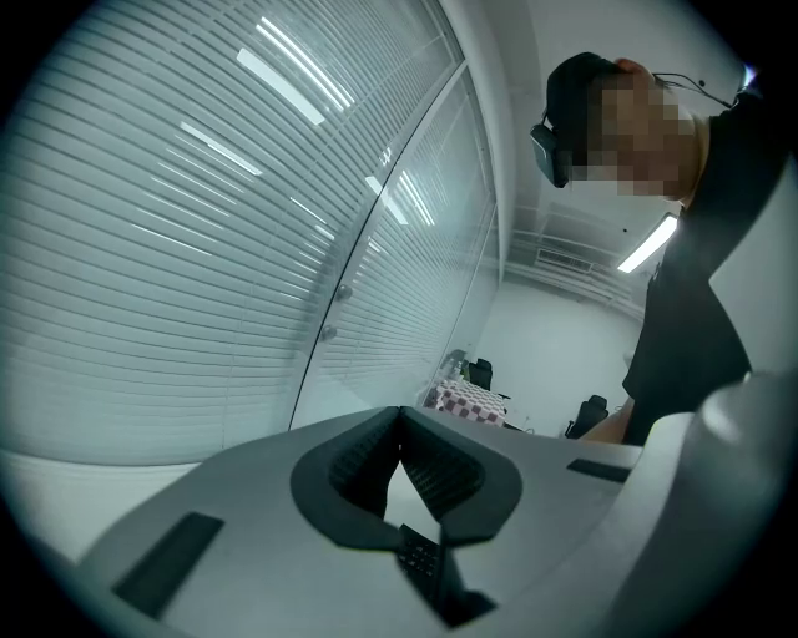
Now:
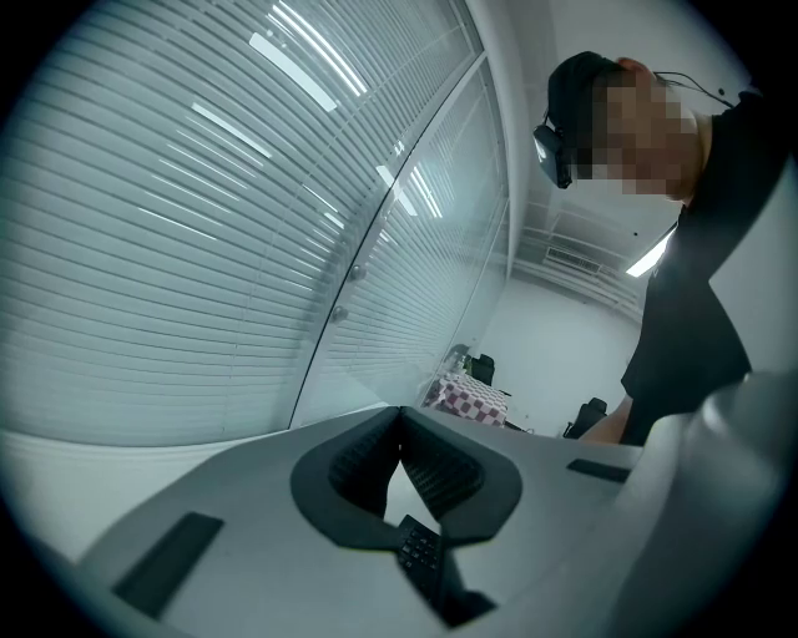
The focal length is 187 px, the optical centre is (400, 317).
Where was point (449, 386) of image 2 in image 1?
[446, 393]
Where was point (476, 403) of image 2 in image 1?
[474, 408]
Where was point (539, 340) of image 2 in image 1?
[535, 341]
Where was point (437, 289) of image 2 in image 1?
[429, 296]
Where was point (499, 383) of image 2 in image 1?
[497, 387]
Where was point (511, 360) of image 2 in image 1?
[509, 362]
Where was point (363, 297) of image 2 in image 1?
[356, 306]
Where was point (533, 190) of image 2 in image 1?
[520, 193]
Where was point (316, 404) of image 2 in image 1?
[312, 416]
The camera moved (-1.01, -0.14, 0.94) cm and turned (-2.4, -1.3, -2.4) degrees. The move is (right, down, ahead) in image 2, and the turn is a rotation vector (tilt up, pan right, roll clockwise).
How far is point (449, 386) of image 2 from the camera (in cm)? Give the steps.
Match in image 1: (446, 393)
Lens distortion: small
Without the rotation = (446, 393) rotated by (2.4, 1.3, 2.4) degrees = (447, 386)
Shift in x = 447 - 449 = -2 px, too small to triangulate
Depth by eye: about 166.4 cm
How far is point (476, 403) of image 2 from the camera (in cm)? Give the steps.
Match in image 1: (474, 408)
Lens distortion: too large to triangulate
Depth by eye: about 154.8 cm
